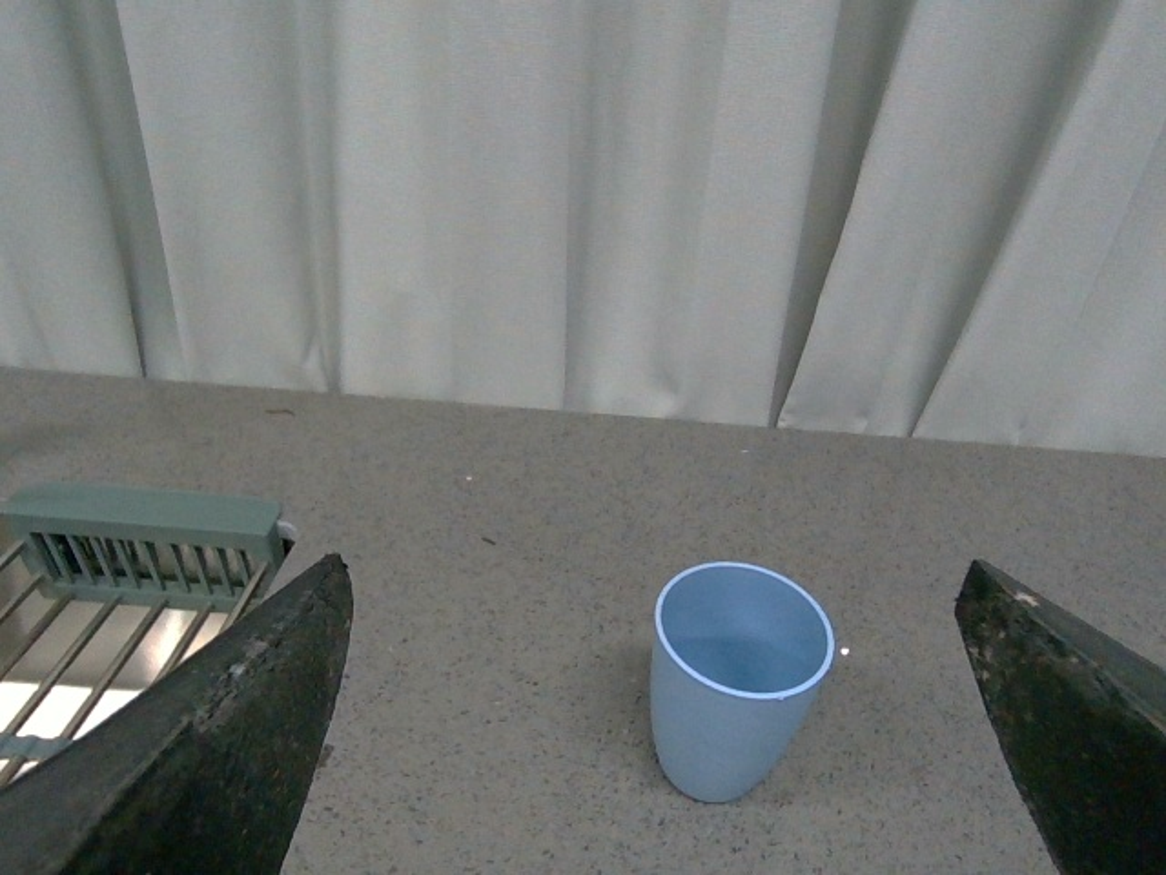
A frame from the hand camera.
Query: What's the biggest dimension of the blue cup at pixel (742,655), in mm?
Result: 114 mm
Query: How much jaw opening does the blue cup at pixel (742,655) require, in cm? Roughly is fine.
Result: 7 cm
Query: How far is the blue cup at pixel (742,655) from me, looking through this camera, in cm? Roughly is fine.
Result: 38 cm
